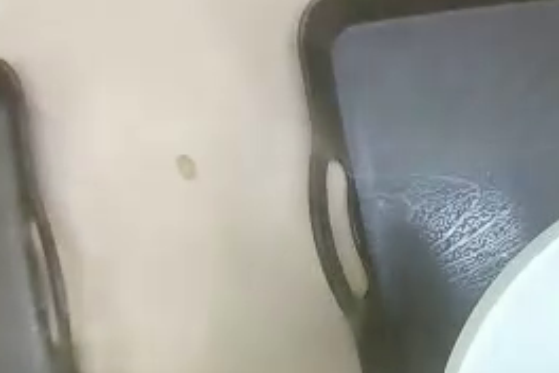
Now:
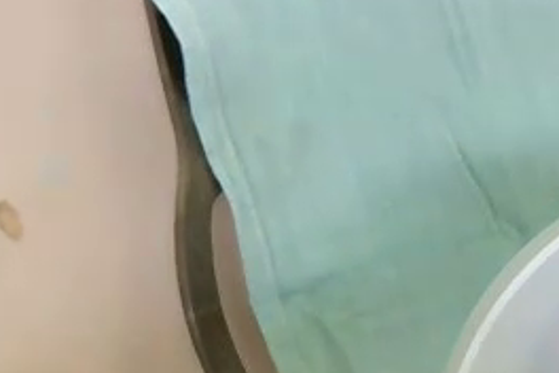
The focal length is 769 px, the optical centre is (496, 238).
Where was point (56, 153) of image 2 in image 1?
[224, 130]
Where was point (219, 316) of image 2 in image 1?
[328, 222]
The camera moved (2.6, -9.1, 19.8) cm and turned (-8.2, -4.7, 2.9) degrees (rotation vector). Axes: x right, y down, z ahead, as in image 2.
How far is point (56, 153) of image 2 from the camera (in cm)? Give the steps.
Same point in image 1: (224, 130)
Lens distortion: too large to triangulate
Estimated depth ≈ 24.6 cm
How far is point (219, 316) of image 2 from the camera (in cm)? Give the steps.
Same point in image 1: (328, 222)
Lens distortion: too large to triangulate
Estimated depth ≈ 23.3 cm
